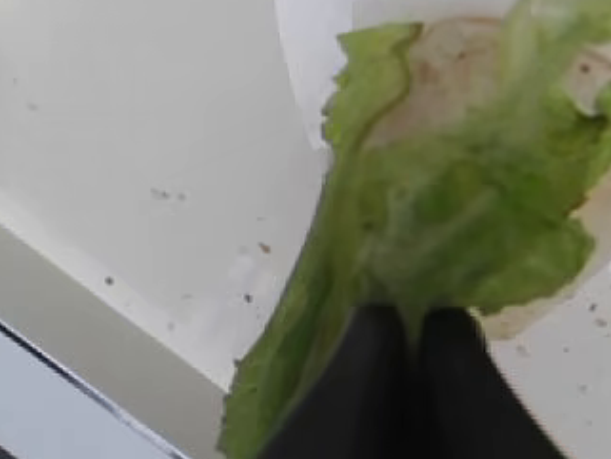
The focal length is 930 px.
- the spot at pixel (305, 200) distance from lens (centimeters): 26.8
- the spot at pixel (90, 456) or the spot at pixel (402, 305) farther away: spot at pixel (90, 456)
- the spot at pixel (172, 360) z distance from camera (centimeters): 29.5
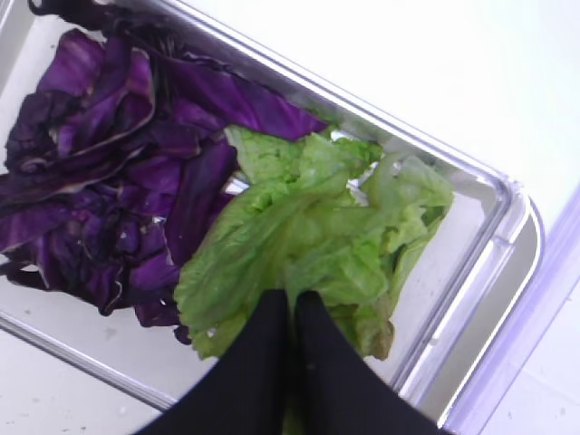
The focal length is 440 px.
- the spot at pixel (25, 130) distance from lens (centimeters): 18.4
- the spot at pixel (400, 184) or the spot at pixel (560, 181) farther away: spot at pixel (560, 181)
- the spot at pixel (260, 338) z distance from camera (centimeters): 9.0
